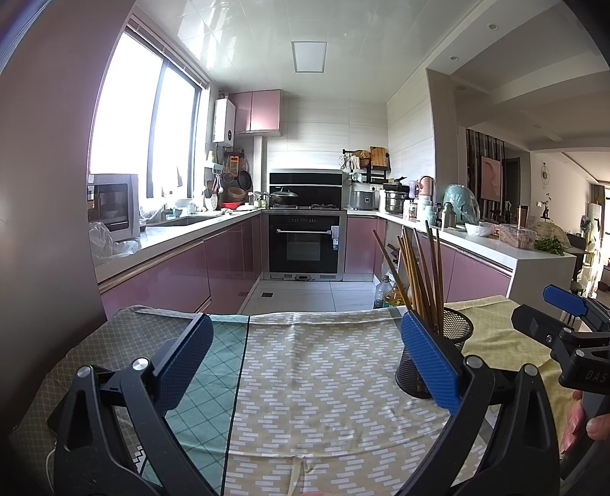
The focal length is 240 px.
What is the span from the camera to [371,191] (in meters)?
2.602

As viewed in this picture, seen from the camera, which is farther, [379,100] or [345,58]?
[379,100]

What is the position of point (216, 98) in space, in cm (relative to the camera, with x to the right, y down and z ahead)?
(-103.0, -170.4, 214.9)

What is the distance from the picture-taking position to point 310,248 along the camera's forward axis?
99.09 inches

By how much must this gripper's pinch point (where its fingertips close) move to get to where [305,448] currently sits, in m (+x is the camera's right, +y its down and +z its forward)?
(-0.001, 0.168, 0.042)

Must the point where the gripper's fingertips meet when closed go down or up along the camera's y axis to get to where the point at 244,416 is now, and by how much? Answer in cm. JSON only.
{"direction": "down", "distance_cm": 15.8}

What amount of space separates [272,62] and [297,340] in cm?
240.0

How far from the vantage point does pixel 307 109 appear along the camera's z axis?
8.755 ft

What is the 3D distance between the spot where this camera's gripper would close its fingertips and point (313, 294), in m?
2.175

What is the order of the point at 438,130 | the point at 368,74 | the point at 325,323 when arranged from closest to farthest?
the point at 325,323
the point at 438,130
the point at 368,74

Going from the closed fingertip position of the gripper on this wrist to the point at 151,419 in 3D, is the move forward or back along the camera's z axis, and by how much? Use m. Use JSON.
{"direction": "back", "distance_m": 0.090}

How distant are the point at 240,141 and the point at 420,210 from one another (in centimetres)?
228.7

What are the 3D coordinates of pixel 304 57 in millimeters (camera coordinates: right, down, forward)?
(-22, -1760, 1658)

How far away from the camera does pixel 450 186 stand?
1568mm

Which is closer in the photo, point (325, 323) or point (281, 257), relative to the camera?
point (325, 323)

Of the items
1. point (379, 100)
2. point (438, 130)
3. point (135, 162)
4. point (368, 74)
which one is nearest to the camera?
point (135, 162)

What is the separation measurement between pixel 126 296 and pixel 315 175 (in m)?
2.526

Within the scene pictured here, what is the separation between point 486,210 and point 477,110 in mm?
1570

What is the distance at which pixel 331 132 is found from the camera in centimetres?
274.2

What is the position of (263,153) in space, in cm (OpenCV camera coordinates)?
(-54.6, -118.7, 278.0)

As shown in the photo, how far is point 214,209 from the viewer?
87.68 inches

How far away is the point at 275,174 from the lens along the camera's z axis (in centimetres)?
276.9

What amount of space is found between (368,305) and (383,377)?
6.035 feet

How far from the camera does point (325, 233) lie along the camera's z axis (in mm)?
2467

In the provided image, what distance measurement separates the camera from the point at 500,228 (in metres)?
0.867

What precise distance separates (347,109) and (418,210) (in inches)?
69.42

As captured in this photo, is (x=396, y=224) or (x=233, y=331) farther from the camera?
(x=396, y=224)
